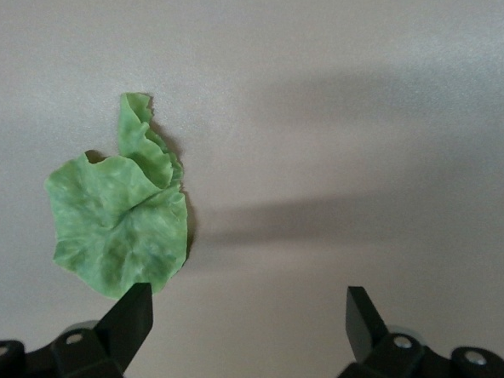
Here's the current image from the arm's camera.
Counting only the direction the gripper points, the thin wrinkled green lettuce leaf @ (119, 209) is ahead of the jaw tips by 6.1 centimetres.
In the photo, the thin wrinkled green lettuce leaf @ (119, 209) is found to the left of the gripper.
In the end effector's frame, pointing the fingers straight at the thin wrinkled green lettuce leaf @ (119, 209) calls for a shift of 9.2 centimetres left and 3.5 centimetres up.
